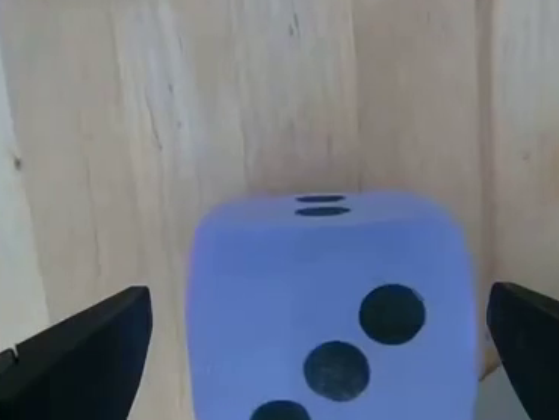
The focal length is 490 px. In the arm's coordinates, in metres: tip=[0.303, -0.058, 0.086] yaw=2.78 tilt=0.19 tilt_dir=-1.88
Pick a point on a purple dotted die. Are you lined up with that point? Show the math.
Purple dotted die: at (331, 334)
Spot straight below the gripper: (311, 280)
Error right in the picture ≈ 0.004 m
Error up in the picture ≈ -0.014 m
Picture right, in the arm's axes = (cos(yaw), sin(yaw)) = (cos(2.78), sin(2.78)) = (-0.935, 0.354)
Picture up, in the arm's axes = (-sin(yaw), cos(yaw)) = (-0.354, -0.935)
Move = error right * picture right + error up * picture up = 0.004 * (-0.935, 0.354) + (-0.014) * (-0.354, -0.935) = (0.001, 0.015) m
New position = tip + move = (0.303, -0.058) + (0.001, 0.015) = (0.304, -0.043) m
Length of the move = sqrt(0.001^2 + 0.015^2) = 0.015 m
Lined up (within 0.02 m)? 0.015 < 0.02, so yes
